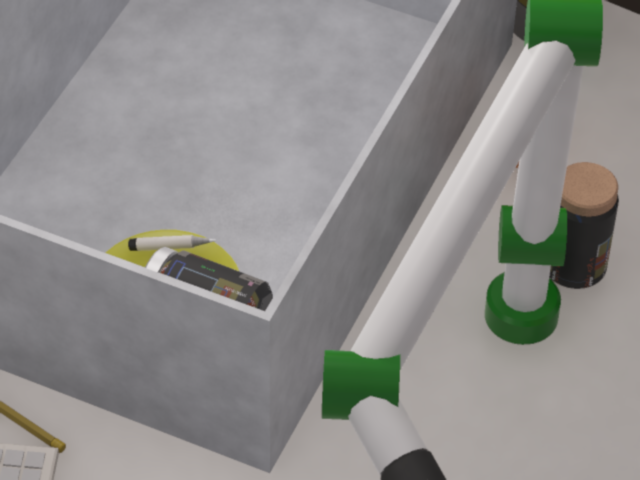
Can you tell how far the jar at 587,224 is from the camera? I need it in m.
Roughly 2.06 meters.
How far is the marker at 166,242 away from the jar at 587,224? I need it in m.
Roughly 0.40 meters.
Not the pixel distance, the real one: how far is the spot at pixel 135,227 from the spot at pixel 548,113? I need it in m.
Roughly 0.50 meters.
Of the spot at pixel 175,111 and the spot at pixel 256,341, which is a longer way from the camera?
The spot at pixel 175,111.
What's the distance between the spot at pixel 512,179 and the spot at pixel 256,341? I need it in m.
Roughly 0.47 meters.
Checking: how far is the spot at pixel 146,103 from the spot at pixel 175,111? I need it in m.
Roughly 0.03 meters.
